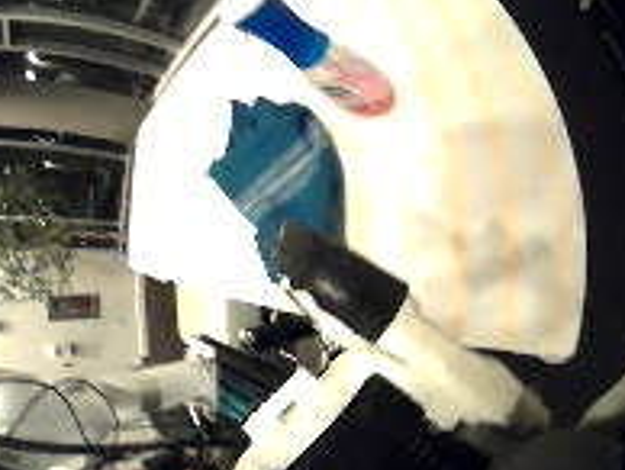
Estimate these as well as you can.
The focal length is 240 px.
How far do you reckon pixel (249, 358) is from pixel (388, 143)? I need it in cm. My estimate is 45.2 cm.
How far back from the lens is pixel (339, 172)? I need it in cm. 39.2 cm or so.
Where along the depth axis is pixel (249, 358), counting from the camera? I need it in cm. About 44.3 cm.
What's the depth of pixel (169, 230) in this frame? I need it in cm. About 80.6 cm.
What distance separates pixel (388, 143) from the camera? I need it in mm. Approximately 357 mm.
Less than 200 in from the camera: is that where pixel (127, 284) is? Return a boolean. True
